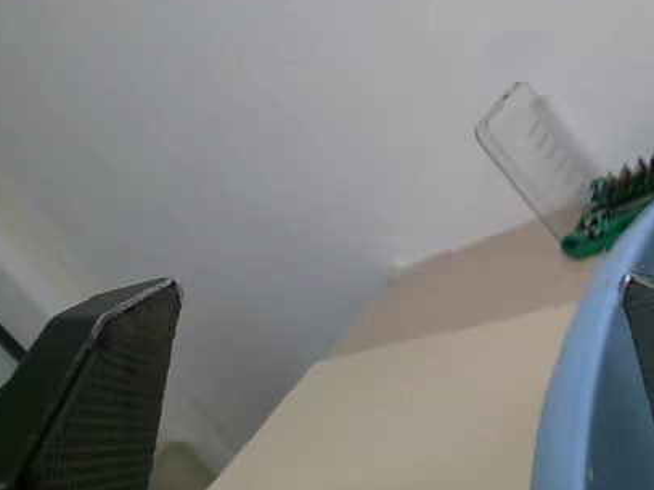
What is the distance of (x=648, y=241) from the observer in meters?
0.13

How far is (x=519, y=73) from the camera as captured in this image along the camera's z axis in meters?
0.71

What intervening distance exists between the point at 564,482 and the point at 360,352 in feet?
2.31

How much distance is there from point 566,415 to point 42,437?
0.07m

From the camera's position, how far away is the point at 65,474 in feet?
0.20

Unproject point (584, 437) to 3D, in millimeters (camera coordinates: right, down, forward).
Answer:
(38, 28, 90)

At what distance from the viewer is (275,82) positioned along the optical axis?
2.773 feet

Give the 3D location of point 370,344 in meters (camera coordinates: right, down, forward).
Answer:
(0.054, 0.124, 0.783)

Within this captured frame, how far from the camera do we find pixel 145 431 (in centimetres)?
8.4

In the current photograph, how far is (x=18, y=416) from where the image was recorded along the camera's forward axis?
61 millimetres

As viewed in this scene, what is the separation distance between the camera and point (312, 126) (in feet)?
2.83

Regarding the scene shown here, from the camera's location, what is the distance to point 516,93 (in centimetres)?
70.0

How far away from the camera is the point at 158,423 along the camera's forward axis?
0.09m

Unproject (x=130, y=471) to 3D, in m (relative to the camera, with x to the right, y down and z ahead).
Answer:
(-0.024, 0.028, 0.078)
